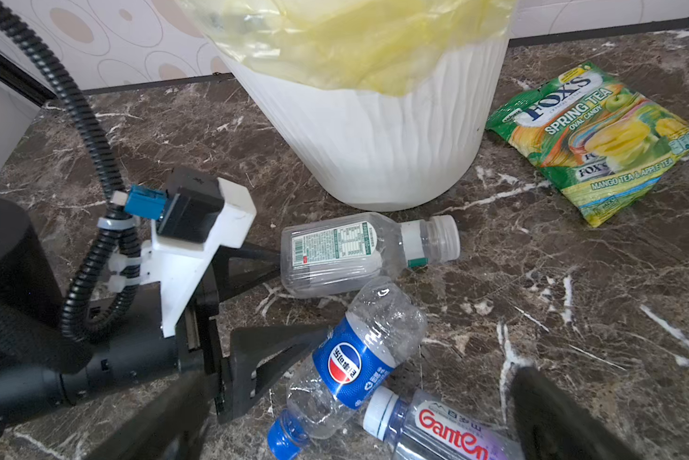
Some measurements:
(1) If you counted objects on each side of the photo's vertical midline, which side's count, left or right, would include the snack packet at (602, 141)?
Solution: Right.
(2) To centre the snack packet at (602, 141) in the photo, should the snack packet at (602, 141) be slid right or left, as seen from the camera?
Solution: Left.
